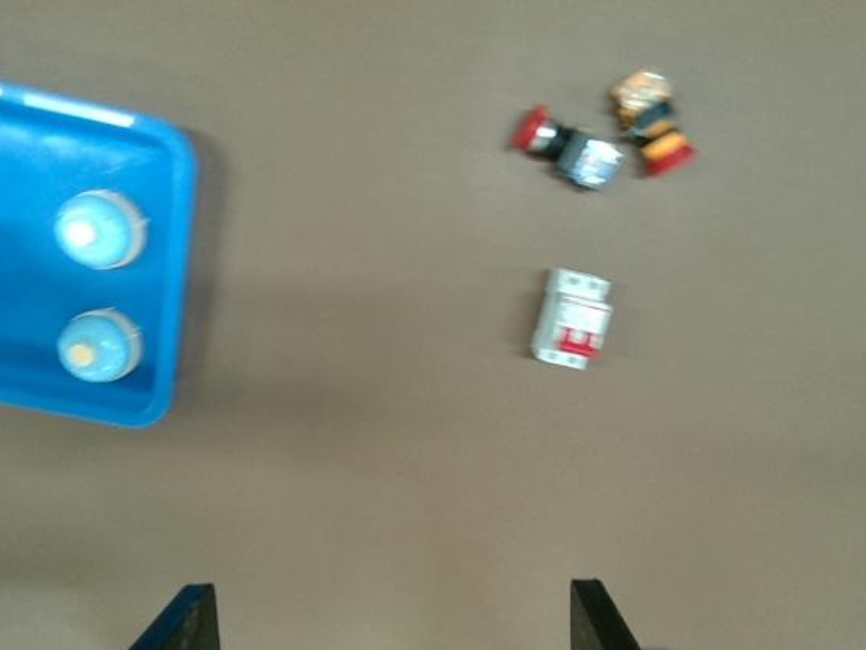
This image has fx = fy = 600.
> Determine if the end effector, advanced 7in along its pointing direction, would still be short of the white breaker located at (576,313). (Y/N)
Y
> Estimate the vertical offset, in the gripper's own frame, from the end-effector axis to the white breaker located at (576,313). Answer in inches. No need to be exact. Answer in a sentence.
Go 3in up.
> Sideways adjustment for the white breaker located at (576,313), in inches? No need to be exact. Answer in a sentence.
It's 5in right.
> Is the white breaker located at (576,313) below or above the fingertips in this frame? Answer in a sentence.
The white breaker located at (576,313) appears above the fingertips in the frame.
